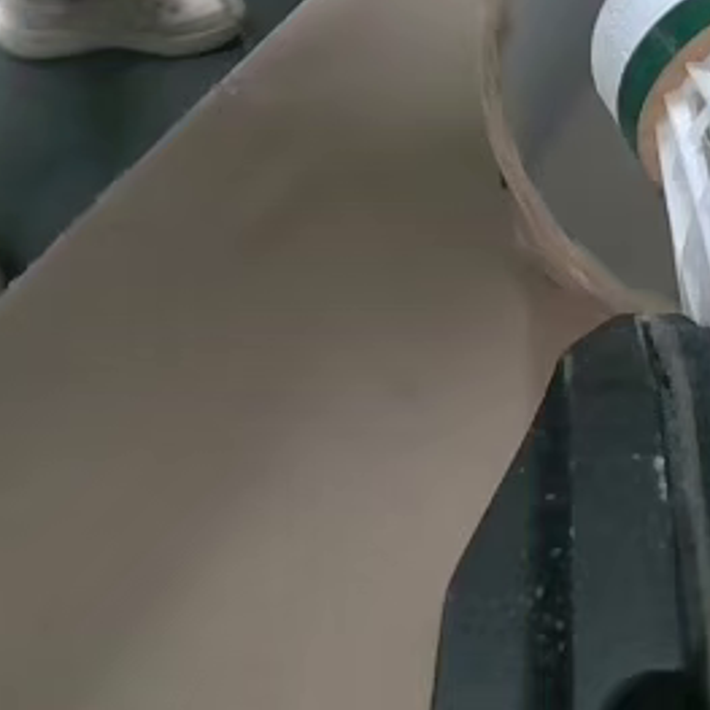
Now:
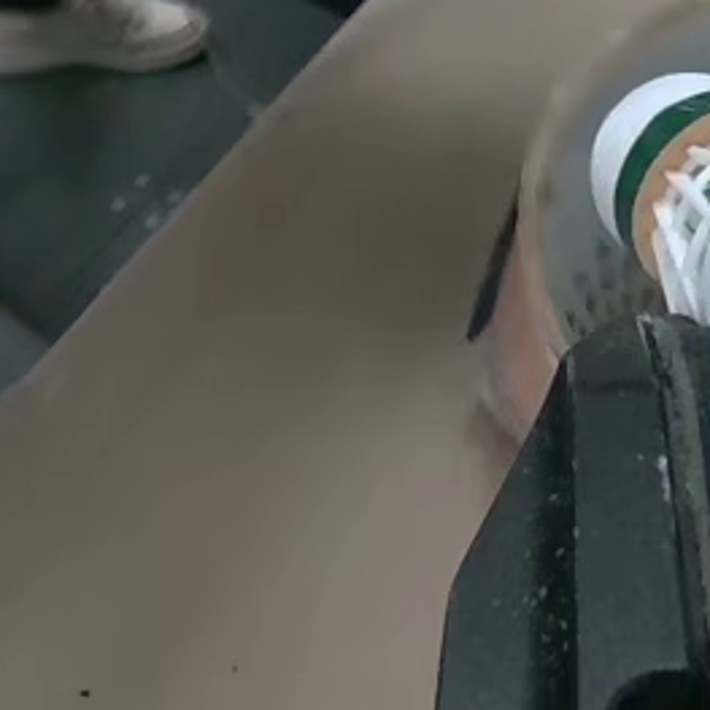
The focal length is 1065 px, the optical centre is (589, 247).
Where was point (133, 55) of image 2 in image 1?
[168, 38]
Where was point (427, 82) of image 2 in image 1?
[399, 49]
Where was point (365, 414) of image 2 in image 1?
[298, 423]
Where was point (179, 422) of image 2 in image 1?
[80, 430]
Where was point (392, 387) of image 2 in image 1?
[332, 392]
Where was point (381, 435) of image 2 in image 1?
[315, 449]
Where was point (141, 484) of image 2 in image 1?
[29, 501]
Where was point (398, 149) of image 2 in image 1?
[359, 124]
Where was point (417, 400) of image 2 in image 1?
[359, 408]
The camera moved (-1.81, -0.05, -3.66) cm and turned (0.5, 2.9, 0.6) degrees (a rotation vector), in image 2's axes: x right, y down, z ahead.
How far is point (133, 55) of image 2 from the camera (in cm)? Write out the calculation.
In image 1: (168, 38)
Lens distortion: small
Corrected for the turn = (168, 38) rotated by (-0.5, -2.9, -0.6) degrees = (103, 48)
Shift in x = 103 - 133 = -30 px
Pixels from centre = 103 - 589 = -486 px
Depth = (focal length × move right - pixels from centre × move ahead) / shift = (1065 × (-1.81) - (-486) × (-3.66)) / (-30) = (-1927.65 - 1778.76) / (-30) = -3706.41 / (-30) = 123.5 cm
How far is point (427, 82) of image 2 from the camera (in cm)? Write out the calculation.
In image 1: (399, 49)
Lens distortion: small
Corrected for the turn = (399, 49) rotated by (-0.5, -2.9, -0.6) degrees = (341, 59)
Shift in x = 341 - 427 = -86 px
Pixels from centre = 341 - 589 = -248 px
Depth = (focal length × move right - pixels from centre × move ahead) / shift = (1065 × (-1.81) - (-248) × (-3.66)) / (-86) = (-1927.65 - 907.68) / (-86) = -2835.33 / (-86) = 33.0 cm
